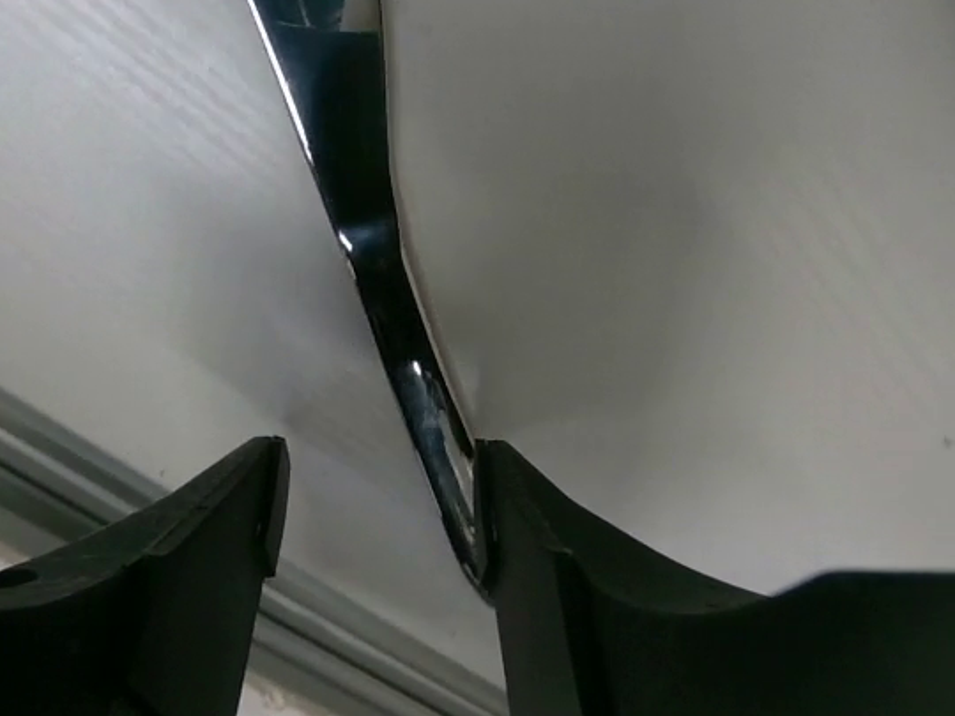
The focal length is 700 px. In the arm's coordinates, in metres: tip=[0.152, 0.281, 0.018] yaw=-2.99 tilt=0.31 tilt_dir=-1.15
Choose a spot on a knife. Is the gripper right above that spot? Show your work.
Knife: pixel (374, 248)
Where the gripper would land: (381, 433)
Gap right in the image ≈ 0.000 m
Gap up in the image ≈ 0.046 m
Image right, in the arm's axes = (cos(yaw), sin(yaw)) = (cos(-2.99), sin(-2.99)) = (-0.989, -0.151)
Image up, in the arm's axes = (-sin(yaw), cos(yaw)) = (0.151, -0.989)
Move = gap right × image right + gap up × image up = 0.000 × (-0.989, -0.151) + 0.046 × (0.151, -0.989) = (0.007, -0.045) m
Goal = tip + move = (0.152, 0.281) + (0.007, -0.045) = (0.159, 0.236) m
Distance to move = √(0.007² + (-0.045)²) = 0.046 m
Lined up (within 0.02 m)? 0.046 ≥ 0.02, so no
